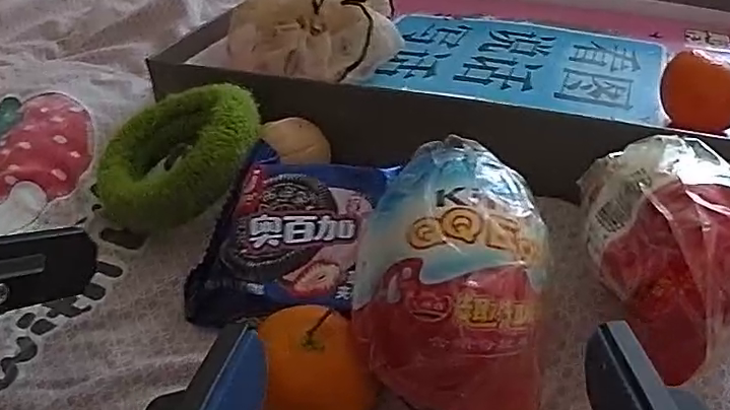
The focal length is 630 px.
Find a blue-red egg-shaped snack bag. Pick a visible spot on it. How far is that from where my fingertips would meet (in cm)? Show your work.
Where the fingertips would meet: pixel (435, 344), depth ≈ 12.9 cm
Blue-red egg-shaped snack bag: pixel (452, 284), depth ≈ 14.4 cm
Forward = object depth - fingertip depth = 14.4 - 12.9 = 1.5 cm
Right of the fingertips ≈ 0.4 cm
Down from the fingertips ≈ -1.0 cm
Distance = √(forward² + right² + down²) = √(1.5² + 0.4² + (-1.0)²) = 1.8 cm
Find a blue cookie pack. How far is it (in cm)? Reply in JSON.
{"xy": [282, 250], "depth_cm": 18.9}
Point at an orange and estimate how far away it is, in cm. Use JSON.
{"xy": [701, 90], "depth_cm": 24.8}
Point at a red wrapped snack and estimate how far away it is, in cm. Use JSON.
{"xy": [680, 250], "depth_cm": 14.7}
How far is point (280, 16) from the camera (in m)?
0.31
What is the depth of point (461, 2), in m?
0.42
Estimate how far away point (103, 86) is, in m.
0.32
